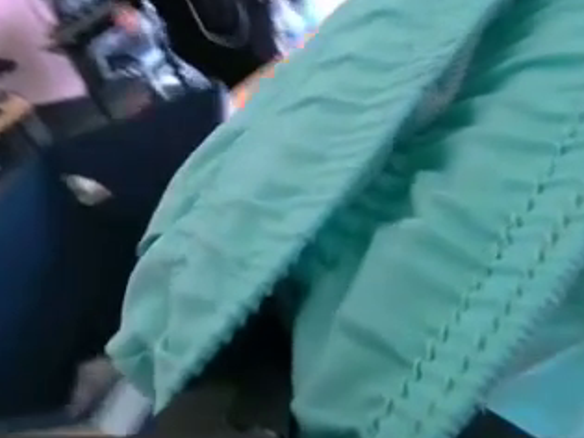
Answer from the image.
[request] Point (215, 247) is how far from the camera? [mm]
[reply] About 83 mm.
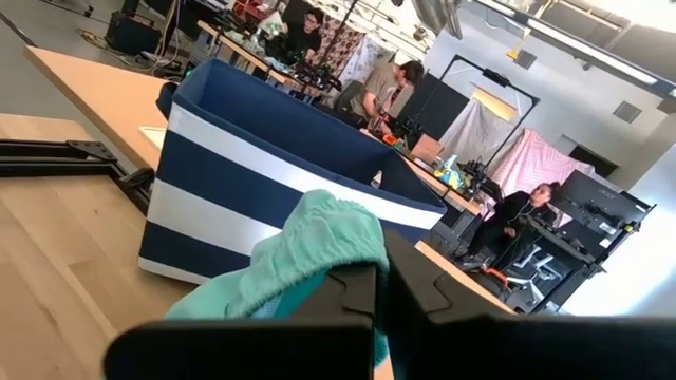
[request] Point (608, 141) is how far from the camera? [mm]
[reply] About 4442 mm.
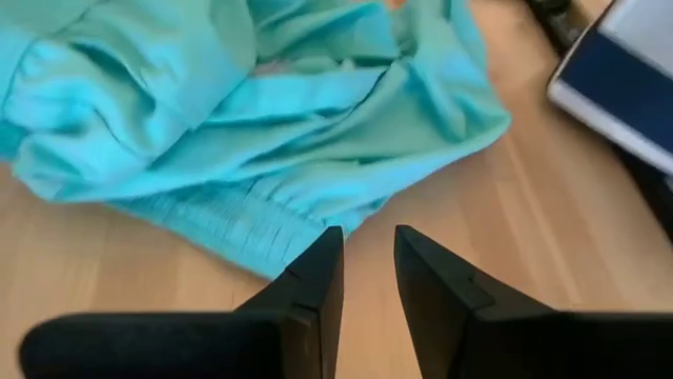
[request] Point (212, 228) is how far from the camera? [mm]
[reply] About 238 mm.
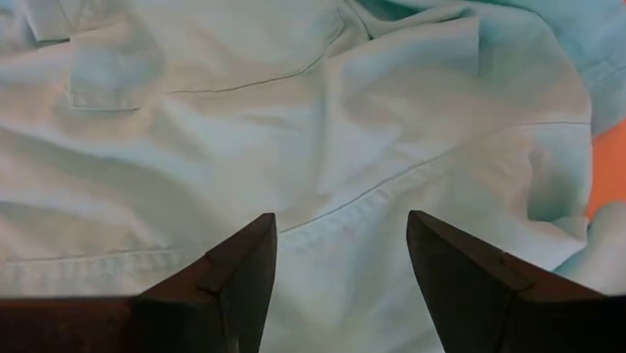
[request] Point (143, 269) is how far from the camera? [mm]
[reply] About 168 mm.
